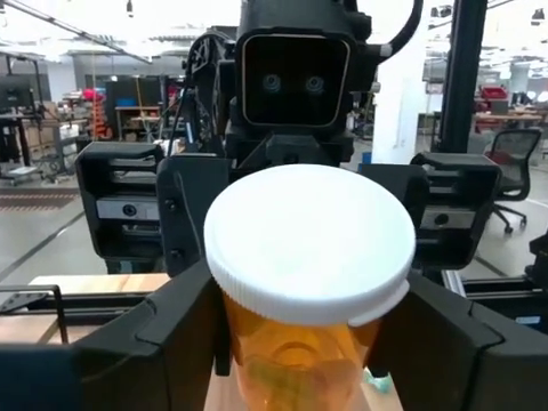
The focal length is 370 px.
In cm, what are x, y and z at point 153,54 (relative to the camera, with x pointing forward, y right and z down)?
(477.0, -156.8, -196.3)

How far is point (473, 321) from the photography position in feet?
0.223

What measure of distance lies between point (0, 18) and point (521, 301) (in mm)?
6026

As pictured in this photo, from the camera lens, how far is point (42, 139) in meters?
4.989

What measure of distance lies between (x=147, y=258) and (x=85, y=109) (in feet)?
18.008

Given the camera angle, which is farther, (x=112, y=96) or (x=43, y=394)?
(x=112, y=96)

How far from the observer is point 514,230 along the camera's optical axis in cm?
335.0

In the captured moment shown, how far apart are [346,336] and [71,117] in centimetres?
567.0

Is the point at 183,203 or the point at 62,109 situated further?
the point at 62,109

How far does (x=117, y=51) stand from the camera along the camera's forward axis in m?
4.752

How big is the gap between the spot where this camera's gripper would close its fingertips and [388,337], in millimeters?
29

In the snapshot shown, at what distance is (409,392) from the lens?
8.5 centimetres

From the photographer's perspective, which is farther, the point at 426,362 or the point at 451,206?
the point at 451,206

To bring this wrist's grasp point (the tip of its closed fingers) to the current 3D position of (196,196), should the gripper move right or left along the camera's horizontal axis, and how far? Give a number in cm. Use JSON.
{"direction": "left", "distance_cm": 4.0}

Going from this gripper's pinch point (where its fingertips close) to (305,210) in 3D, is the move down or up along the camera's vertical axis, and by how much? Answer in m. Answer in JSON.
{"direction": "up", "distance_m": 0.019}

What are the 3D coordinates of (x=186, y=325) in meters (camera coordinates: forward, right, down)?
(0.071, -0.017, 0.023)

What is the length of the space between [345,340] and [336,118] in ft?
0.428

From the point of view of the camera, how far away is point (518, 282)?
2.327ft

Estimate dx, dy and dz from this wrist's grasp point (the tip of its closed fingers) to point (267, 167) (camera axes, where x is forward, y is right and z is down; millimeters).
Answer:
(62, -11, -38)

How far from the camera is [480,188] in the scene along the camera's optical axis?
0.171 meters

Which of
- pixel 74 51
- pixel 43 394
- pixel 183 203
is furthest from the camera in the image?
pixel 74 51

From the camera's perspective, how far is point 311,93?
18.2 centimetres

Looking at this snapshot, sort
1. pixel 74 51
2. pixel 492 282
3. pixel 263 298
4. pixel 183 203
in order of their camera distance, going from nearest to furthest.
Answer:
pixel 263 298
pixel 183 203
pixel 492 282
pixel 74 51

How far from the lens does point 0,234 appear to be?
3.263 metres

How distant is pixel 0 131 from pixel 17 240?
2.564m

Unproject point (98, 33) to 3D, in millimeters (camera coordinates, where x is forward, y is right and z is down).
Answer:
(4632, -2225, -2177)

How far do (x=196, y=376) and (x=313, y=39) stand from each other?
14.5 cm
